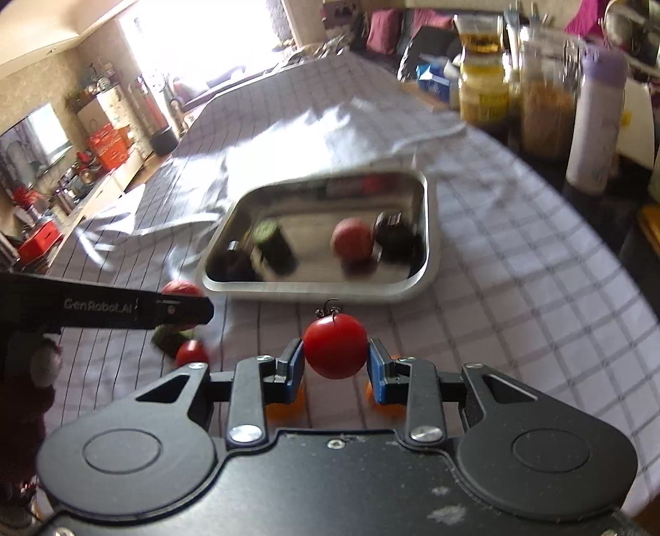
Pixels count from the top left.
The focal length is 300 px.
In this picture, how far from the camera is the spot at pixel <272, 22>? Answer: 3070mm
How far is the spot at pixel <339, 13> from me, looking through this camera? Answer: 2941mm
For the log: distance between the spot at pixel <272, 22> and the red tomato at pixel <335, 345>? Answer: 4545mm
